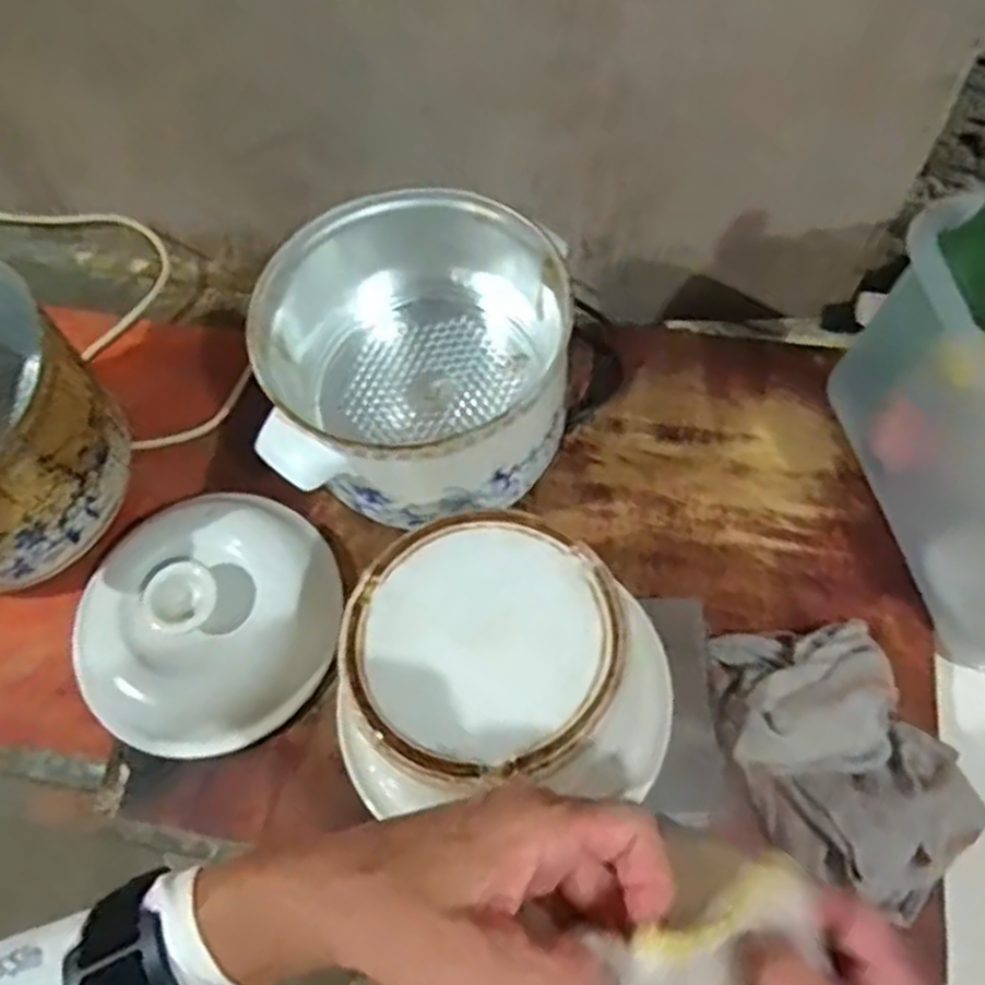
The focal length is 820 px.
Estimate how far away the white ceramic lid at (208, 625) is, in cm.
65.2
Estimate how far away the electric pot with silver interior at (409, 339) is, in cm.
64.4
